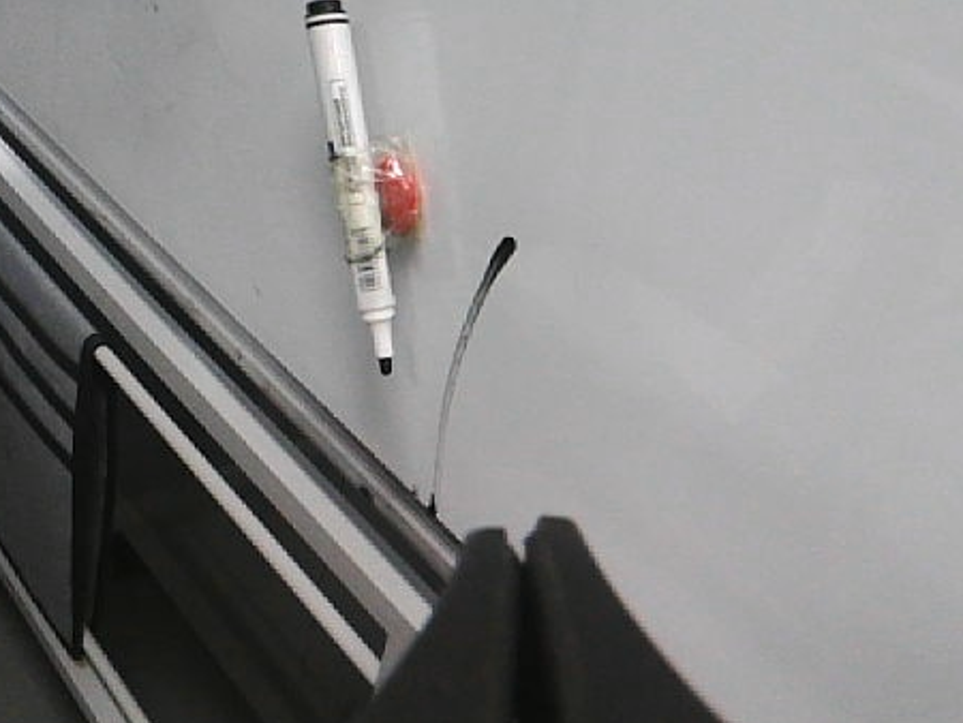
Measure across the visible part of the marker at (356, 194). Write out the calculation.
Physical span ≈ 14.2 cm
Edges: (324, 1), (387, 372)
Span in the image = √((387 − 324)² + (372 − 1)²) = 376 px
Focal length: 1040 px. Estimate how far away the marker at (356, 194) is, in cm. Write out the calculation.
Distance from the camera = focal length × physical span ÷ span in the image = 1040 × 14.2 ÷ 376 = 39.3 cm
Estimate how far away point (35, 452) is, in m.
0.760
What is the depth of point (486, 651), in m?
0.085
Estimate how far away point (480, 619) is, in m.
0.090
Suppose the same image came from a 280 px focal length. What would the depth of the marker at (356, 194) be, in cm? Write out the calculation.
Distance from the camera = focal length × physical span ÷ span in the image = 280 × 14.2 ÷ 376 = 10.6 cm
